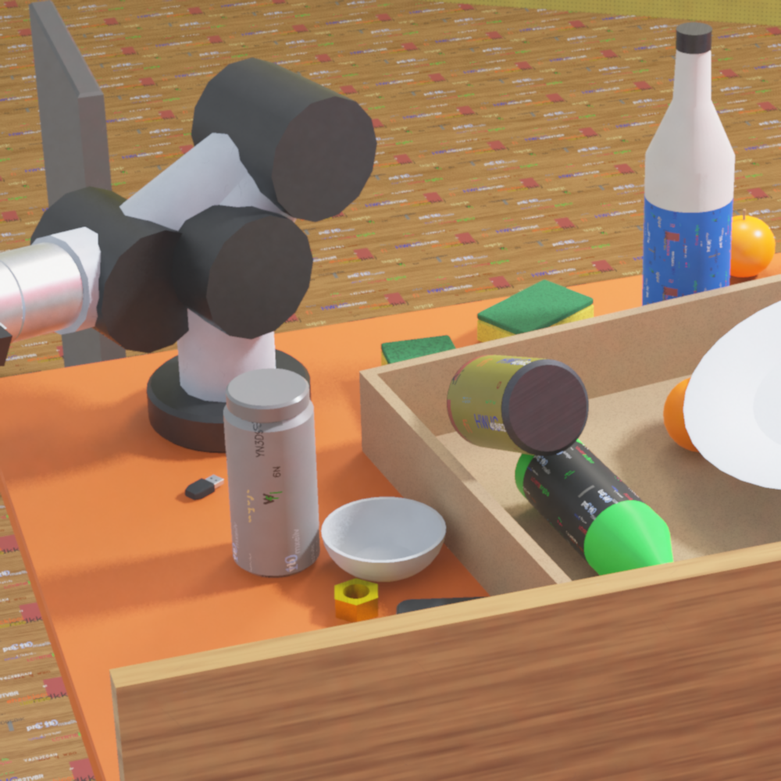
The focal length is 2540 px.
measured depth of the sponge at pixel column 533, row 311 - 7.5 feet
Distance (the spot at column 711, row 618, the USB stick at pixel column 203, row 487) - 1.9 feet
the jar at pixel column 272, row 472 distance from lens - 6.2 feet
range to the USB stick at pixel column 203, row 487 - 6.8 feet
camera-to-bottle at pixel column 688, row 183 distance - 7.0 feet
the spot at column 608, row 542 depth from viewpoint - 6.2 feet
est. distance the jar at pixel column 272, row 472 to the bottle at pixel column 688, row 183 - 1.6 feet
